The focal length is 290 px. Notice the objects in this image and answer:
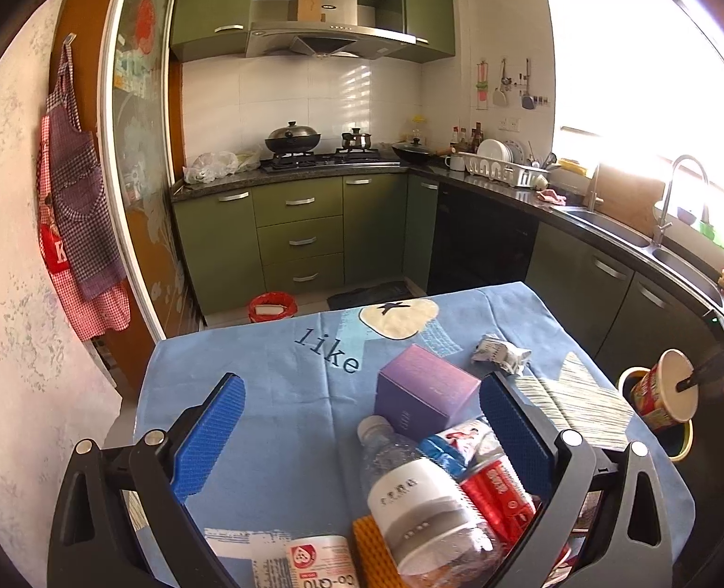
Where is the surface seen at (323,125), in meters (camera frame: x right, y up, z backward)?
(-0.254, 1.129, -1.682)

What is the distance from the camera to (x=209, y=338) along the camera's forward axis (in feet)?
1.190

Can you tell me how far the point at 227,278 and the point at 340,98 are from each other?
1384mm

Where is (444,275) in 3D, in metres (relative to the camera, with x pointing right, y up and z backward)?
(0.433, 0.100, -1.470)

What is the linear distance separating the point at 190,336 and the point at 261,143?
5.385 feet

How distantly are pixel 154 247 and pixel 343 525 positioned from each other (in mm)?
1121

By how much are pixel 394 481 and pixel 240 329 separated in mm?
307

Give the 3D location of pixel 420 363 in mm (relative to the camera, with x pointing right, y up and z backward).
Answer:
(53, -63, -253)

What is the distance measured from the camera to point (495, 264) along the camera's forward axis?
44.07 inches

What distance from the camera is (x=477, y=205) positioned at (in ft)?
3.697

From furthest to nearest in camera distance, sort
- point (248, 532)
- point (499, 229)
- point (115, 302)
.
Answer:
point (499, 229) → point (115, 302) → point (248, 532)

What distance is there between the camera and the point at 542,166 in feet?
3.898

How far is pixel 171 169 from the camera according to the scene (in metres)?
1.150

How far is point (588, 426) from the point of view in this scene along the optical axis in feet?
0.798

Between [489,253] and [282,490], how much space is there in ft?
3.830

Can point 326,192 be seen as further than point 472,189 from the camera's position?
Yes

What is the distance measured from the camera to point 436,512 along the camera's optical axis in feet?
0.431

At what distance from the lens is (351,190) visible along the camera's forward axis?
4.788 feet

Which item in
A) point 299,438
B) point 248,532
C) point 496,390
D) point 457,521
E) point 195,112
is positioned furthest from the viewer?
point 195,112

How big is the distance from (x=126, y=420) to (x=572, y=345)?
5.009ft

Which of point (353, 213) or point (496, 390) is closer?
point (496, 390)

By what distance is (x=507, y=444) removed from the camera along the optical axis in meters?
0.080

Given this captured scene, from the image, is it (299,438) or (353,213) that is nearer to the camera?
(299,438)
